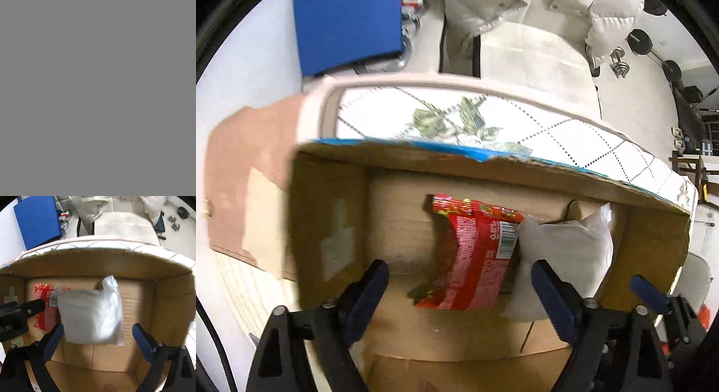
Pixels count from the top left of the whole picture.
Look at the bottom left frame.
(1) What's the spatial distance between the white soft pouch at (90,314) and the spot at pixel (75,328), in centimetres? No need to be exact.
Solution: 3
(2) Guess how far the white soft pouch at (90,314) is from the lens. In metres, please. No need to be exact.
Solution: 0.12
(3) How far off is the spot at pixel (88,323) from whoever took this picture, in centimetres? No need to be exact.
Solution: 12
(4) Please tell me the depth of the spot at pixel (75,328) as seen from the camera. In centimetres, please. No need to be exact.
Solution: 13
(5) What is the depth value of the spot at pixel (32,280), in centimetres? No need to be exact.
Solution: 19
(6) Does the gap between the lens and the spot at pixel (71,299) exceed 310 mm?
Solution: No.
